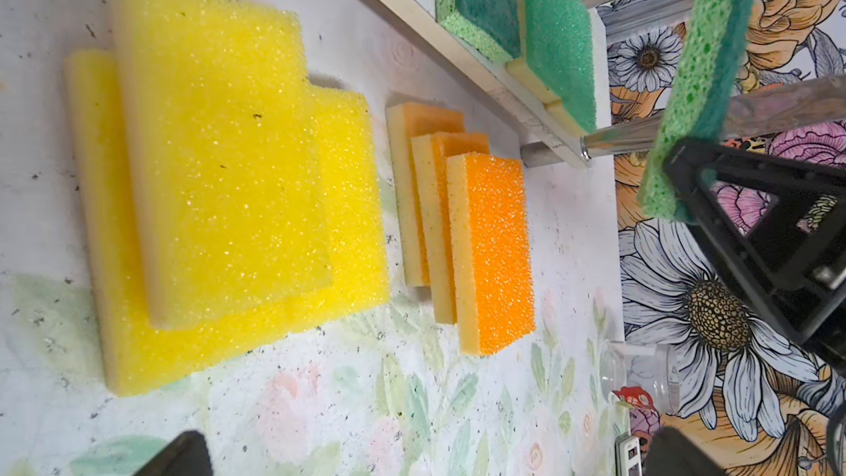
Q: Reading the image line by line, starting at the top like a page of text, which of the orange sponge seen at x=485, y=181 or the dark green sponge seen at x=556, y=65 comes later?
A: the orange sponge
Q: In a Cartesian frame with y pointing up over the image, would subtracting the y of the dark green sponge seen at x=556, y=65 from the y of the orange sponge seen at x=485, y=181 give a positive or negative number?
A: negative
